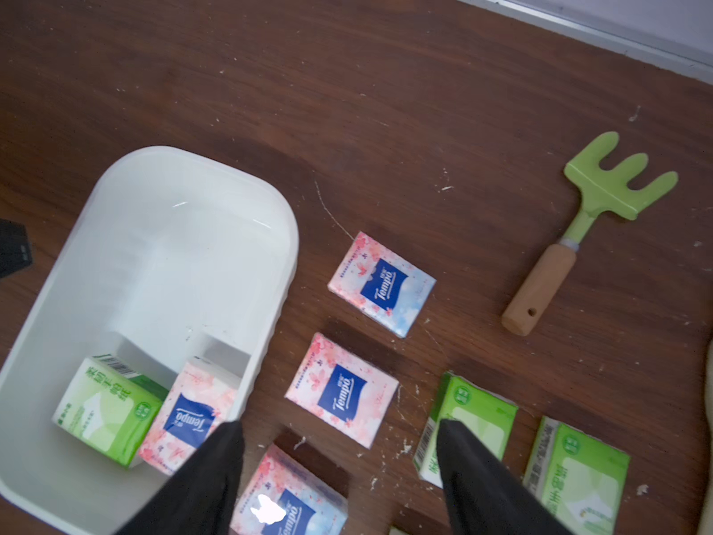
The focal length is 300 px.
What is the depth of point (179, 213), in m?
0.286
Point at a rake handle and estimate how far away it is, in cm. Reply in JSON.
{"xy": [529, 303], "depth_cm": 24.7}
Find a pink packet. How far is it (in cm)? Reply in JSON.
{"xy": [345, 391], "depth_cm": 23.1}
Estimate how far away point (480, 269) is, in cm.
27.5
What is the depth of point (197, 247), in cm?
28.5
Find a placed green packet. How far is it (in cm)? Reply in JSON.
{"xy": [466, 404], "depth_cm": 22.7}
